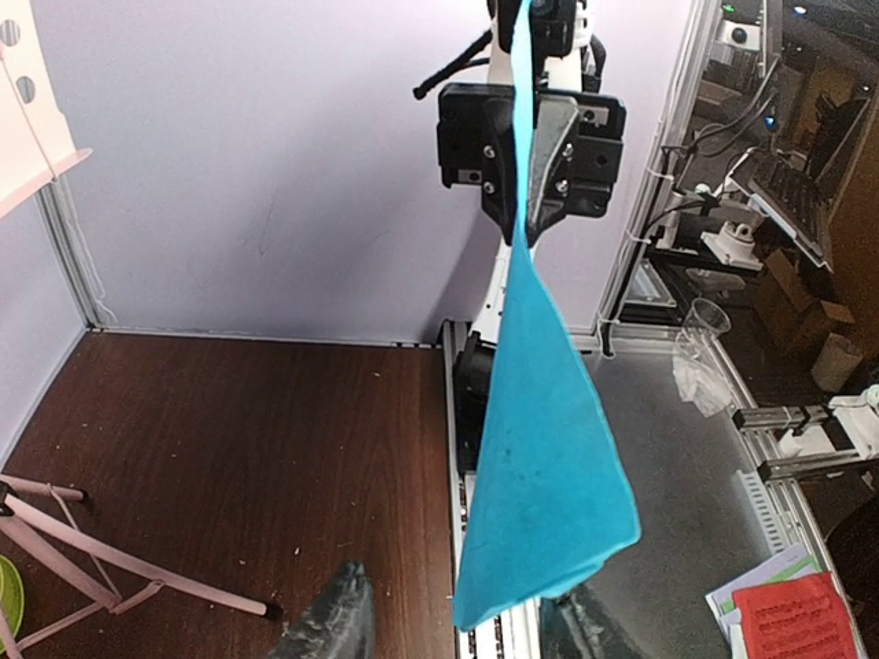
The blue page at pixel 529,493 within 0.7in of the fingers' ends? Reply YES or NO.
NO

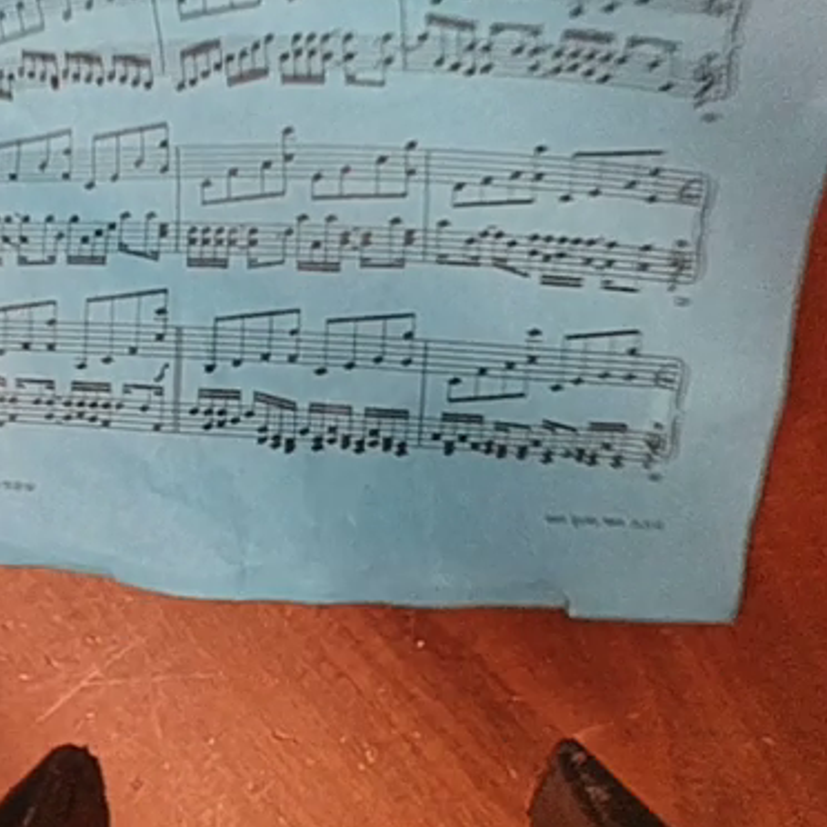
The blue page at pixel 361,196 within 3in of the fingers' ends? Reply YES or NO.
NO

